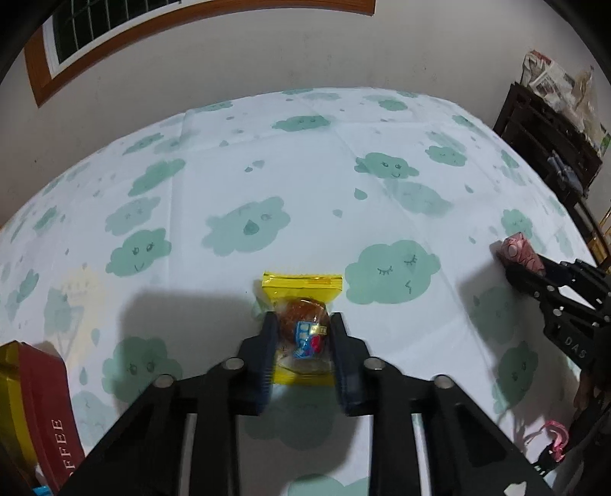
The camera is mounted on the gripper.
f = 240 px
Which one is more distant from the lens: the tablecloth at pixel <267, 183> or the yellow snack packet at pixel <303, 327>?
a: the tablecloth b: the yellow snack packet
a
Which one is more distant from the lens: point <154, 195> or point <187, 407>?
a: point <187, 407> b: point <154, 195>
b
Which one is more distant from the lens: point <283, 150> or point <342, 369>?
a: point <283, 150> b: point <342, 369>
a
Which one is more distant from the lens: point <229, 395> or point <266, 101>?
a: point <229, 395> b: point <266, 101>
b
So how far away from us is point <443, 420> in this picture?
a: 4.8cm b: 2.0cm c: 3.1cm d: 1.3cm
a
